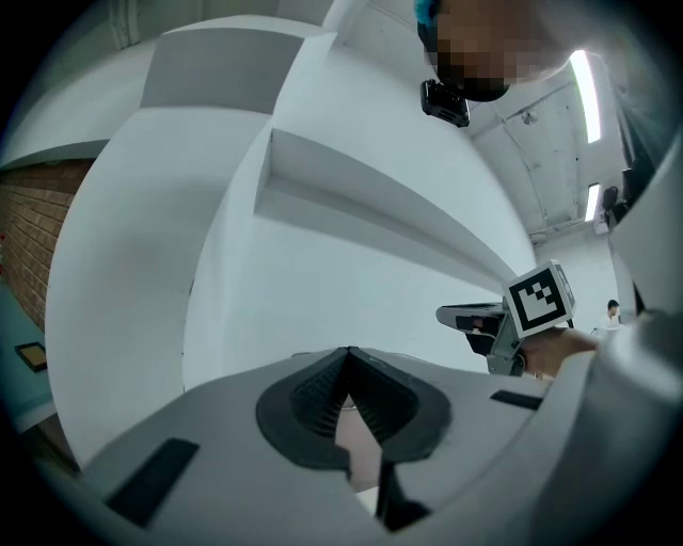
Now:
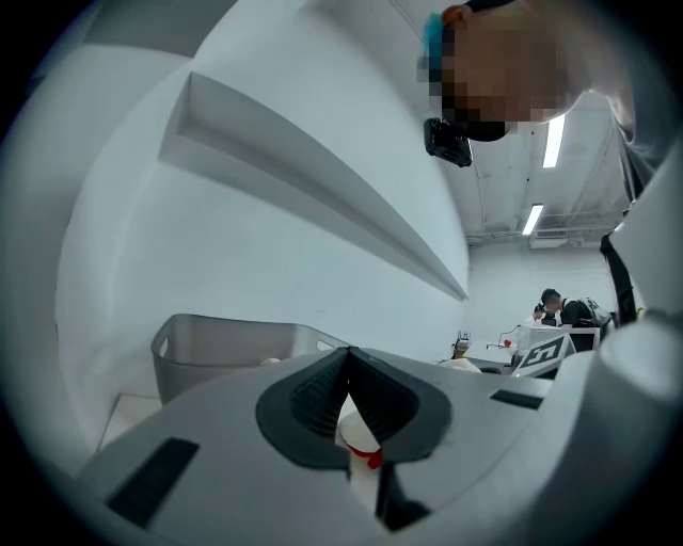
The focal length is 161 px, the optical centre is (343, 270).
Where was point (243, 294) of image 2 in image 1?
[347, 327]
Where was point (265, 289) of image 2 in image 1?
[365, 320]
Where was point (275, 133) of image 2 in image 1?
[359, 177]
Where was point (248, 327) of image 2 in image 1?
hidden
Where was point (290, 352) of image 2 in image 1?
hidden
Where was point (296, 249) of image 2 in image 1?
[386, 280]
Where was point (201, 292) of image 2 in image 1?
[311, 329]
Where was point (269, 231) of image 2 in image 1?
[363, 267]
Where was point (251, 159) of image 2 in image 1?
[336, 202]
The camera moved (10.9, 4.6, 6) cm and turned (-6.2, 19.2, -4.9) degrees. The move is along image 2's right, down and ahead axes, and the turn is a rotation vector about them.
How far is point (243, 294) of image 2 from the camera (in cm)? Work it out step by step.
Match in image 1: (347, 327)
Lens distortion: too large to triangulate
Estimated depth ≈ 37.7 cm
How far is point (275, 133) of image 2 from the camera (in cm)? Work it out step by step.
Match in image 1: (359, 177)
Lens distortion: too large to triangulate
Estimated depth ≈ 32.6 cm
